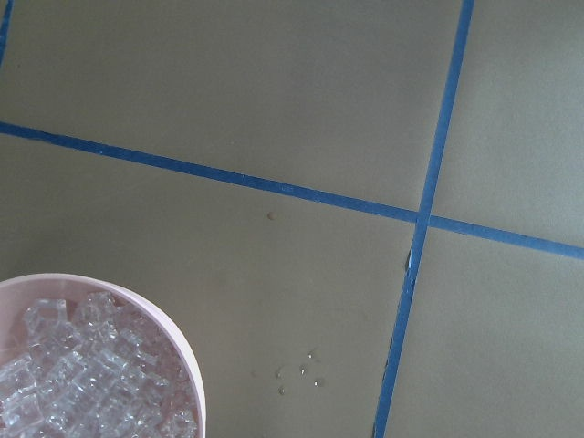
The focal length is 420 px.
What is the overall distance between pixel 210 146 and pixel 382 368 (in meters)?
0.245

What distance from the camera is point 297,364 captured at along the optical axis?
0.365 metres

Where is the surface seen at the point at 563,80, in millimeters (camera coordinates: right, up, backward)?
(240, 122, -373)

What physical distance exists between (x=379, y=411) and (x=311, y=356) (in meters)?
0.075

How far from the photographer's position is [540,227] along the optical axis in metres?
0.368

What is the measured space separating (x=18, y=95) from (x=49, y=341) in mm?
221

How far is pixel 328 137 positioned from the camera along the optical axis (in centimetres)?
37.4

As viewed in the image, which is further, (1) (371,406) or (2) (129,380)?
(1) (371,406)

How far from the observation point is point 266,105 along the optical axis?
37.5 cm

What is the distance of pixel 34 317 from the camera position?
326 mm

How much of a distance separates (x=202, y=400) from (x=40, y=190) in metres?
0.238

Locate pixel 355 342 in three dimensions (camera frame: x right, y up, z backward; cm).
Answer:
(5.4, -10.8, -36.5)

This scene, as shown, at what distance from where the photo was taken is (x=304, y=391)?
0.364 meters

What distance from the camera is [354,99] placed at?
37.5 centimetres

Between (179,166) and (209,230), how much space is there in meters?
0.063

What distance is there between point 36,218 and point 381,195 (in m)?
0.306

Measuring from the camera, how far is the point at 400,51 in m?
0.376

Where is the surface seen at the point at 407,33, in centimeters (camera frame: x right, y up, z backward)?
(10.2, 16.5, -37.6)

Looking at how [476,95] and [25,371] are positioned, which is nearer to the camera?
[25,371]

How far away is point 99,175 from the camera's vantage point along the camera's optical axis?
374mm

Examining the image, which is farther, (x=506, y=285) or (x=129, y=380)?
(x=506, y=285)
